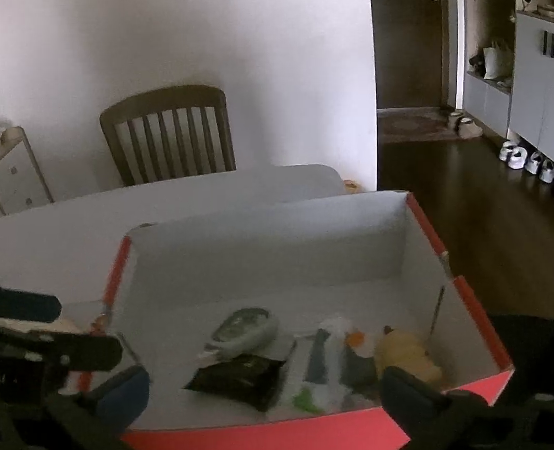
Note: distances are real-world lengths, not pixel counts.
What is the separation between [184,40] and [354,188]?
0.81 metres

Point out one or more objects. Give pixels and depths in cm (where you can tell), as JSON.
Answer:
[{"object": "yellow plush toy", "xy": [408, 355], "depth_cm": 27.7}, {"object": "clear lidded container", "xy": [246, 329]}, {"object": "black packet", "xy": [241, 378], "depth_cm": 30.1}, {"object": "white-and-green pouch", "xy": [319, 368], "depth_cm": 27.4}, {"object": "red-sided cardboard box", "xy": [275, 446], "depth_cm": 20.6}]

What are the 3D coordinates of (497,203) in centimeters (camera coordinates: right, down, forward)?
(117.5, -15.2, 183.6)

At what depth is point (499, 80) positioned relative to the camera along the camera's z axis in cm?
226.2

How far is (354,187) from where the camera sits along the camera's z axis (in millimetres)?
1468

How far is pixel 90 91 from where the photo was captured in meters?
1.19

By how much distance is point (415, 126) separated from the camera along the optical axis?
2660mm

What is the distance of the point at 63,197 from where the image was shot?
1396 millimetres

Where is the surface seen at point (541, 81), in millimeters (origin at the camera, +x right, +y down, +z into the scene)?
(1480, -871, 1710)

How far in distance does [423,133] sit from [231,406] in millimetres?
2620

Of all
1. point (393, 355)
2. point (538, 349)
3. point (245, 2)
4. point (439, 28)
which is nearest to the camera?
point (393, 355)

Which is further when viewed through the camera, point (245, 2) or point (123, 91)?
point (123, 91)

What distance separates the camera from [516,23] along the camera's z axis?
5.845 feet

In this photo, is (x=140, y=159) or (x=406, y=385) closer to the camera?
(x=406, y=385)

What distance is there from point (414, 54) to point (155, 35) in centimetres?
224.3

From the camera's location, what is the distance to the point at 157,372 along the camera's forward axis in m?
0.34

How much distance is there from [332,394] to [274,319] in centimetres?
11.5

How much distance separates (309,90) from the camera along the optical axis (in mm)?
1276
